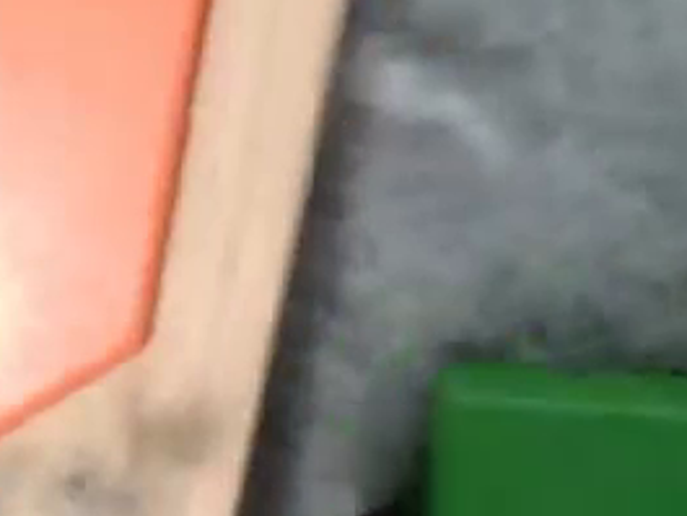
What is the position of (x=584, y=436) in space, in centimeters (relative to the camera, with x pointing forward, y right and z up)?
(11.0, 2.3, -1.7)

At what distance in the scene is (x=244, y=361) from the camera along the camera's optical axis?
0.357 feet

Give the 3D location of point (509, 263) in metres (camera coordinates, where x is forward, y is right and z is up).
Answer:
(0.112, 0.016, 0.000)

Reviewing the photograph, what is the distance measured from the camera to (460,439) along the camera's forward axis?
11.2 cm

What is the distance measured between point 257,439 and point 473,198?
3.3 centimetres

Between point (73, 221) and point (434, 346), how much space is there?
35mm

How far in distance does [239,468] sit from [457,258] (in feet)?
0.094

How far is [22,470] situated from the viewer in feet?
0.385

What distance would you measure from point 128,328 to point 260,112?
23 mm

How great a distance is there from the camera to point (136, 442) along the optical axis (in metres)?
0.114

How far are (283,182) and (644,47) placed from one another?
0.115 ft

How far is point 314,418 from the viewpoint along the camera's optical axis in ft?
0.388

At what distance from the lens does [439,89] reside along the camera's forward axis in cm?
11.0

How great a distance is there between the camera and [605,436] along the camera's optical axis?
109 millimetres

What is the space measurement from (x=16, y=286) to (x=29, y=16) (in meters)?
0.023

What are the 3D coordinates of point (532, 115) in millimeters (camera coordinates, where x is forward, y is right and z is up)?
(109, 18, 13)

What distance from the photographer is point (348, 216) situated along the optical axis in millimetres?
113

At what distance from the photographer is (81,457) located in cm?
11.7
